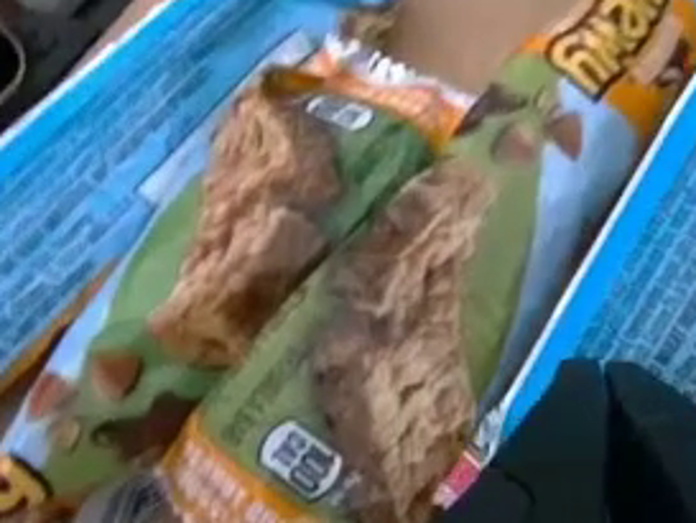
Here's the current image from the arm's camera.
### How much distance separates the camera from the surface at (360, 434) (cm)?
Roughly 11.3 cm.

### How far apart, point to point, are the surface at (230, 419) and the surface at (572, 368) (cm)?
Looks like 4.8 cm.

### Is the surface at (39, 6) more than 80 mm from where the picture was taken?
yes

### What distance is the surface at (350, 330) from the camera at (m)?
0.118 m.

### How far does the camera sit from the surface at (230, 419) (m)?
Around 0.120 m.

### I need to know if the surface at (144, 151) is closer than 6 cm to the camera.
no

